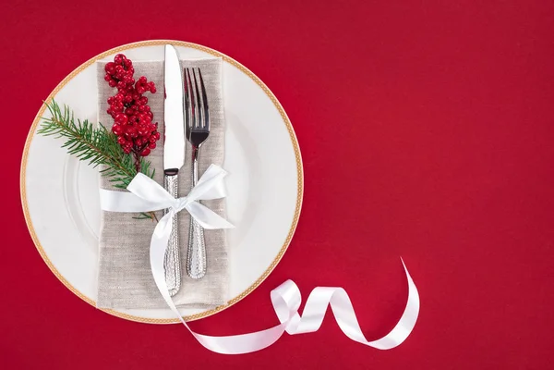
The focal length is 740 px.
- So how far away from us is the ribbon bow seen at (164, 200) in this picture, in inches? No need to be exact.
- 27 in
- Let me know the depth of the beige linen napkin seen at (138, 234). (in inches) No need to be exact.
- 28 in
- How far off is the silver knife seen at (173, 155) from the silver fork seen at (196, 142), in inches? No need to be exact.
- 1 in
